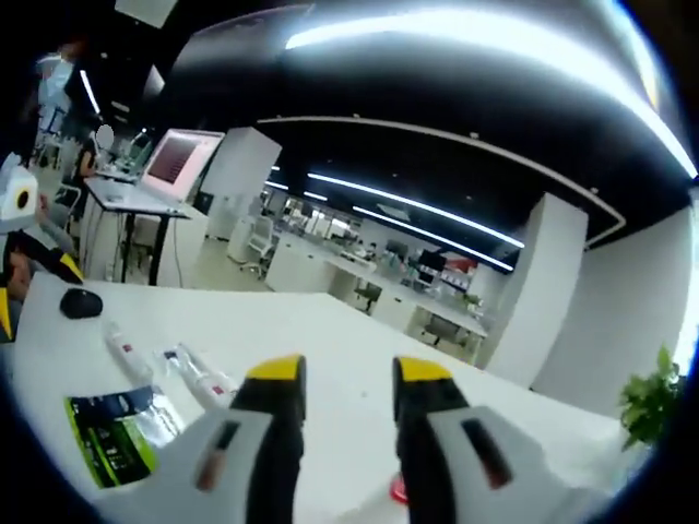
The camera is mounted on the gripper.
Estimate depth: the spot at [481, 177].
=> The distance from the camera to the spot at [481, 177] is 2.75 meters.
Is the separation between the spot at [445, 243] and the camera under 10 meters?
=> yep
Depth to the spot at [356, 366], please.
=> The distance between the lens and the spot at [356, 366] is 0.52 meters.
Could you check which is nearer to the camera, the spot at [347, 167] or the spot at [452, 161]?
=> Of the spot at [347, 167] and the spot at [452, 161], the shallower in depth is the spot at [452, 161].
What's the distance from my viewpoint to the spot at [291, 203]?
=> The spot at [291, 203] is at a depth of 4.83 meters.
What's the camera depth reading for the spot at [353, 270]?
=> Looking through the camera, the spot at [353, 270] is about 2.78 meters away.
